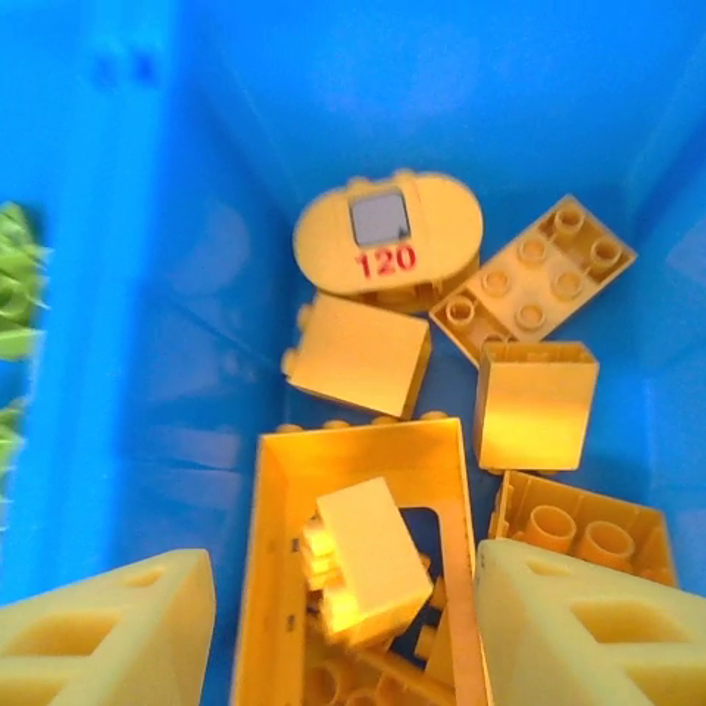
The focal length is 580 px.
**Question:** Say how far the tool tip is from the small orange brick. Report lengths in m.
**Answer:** Around 0.056m to the small orange brick.

